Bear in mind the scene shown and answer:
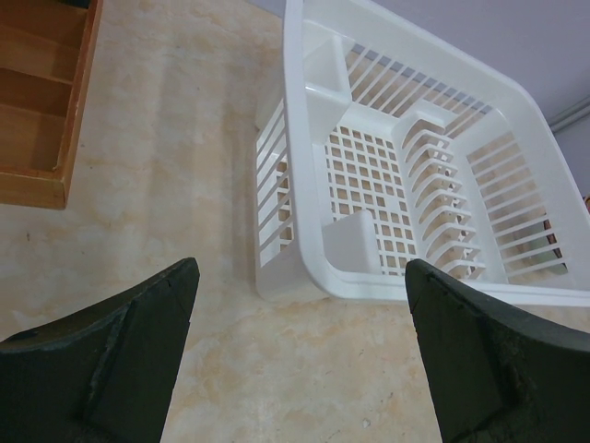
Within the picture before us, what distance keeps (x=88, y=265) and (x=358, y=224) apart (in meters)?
0.218

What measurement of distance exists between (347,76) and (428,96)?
0.185 m

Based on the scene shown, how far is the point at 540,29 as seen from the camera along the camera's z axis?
607 mm

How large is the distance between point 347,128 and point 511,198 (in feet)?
0.855

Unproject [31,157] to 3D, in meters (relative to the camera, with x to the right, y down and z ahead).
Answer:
(-0.217, -0.052, 0.288)

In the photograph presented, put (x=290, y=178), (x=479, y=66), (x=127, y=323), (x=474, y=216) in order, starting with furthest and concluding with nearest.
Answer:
(x=474, y=216)
(x=479, y=66)
(x=290, y=178)
(x=127, y=323)

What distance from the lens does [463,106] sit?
521 mm

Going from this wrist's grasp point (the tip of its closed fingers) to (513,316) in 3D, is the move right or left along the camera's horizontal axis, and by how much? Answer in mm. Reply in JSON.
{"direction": "right", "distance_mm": 51}

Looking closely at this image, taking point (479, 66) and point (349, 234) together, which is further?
point (479, 66)

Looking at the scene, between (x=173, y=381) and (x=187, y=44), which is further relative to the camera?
(x=187, y=44)

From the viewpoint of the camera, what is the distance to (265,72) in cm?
46.5

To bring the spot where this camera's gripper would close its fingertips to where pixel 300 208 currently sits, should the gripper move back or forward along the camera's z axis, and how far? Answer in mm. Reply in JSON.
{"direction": "forward", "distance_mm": 68}

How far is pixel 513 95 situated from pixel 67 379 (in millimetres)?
584

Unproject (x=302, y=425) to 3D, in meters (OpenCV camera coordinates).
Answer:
(0.003, 0.178, 0.313)

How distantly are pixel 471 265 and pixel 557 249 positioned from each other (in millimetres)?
109

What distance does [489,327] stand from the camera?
0.082 m

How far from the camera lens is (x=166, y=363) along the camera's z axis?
0.117m

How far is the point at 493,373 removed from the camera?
8.0 cm

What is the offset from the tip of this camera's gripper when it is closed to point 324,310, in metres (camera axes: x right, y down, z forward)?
(0.024, 0.071, 0.220)

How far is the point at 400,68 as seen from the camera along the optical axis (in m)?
0.454

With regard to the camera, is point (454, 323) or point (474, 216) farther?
point (474, 216)

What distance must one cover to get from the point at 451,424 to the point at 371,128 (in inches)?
17.65

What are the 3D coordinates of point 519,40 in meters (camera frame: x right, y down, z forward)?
(0.386, -0.319, 0.624)

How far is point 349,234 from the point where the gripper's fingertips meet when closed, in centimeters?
15.9

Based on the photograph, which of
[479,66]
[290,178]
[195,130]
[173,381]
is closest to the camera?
[173,381]

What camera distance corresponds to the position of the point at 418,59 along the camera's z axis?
1.412 ft

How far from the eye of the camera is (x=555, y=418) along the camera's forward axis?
6.4cm
